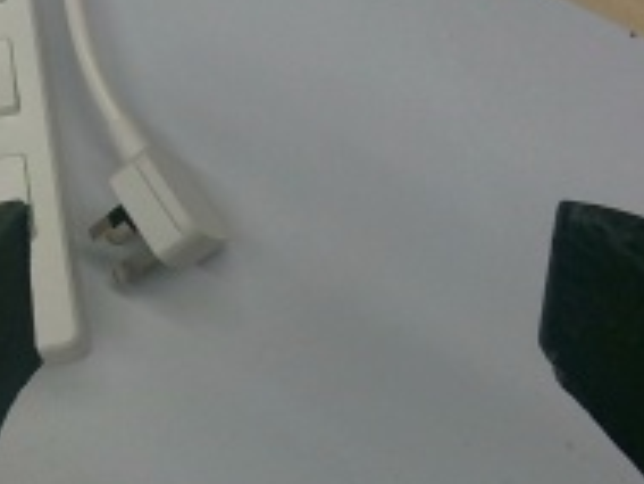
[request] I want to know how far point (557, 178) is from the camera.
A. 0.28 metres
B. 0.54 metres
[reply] A
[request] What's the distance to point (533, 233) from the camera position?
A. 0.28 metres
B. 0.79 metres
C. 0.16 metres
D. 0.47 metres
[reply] A
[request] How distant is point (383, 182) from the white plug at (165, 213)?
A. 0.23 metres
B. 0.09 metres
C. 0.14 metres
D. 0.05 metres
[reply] B
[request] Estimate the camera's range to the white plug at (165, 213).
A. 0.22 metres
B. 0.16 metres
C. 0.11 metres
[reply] A
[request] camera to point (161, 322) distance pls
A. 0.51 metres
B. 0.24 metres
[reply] B
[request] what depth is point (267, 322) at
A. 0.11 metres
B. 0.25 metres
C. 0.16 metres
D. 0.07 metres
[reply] B
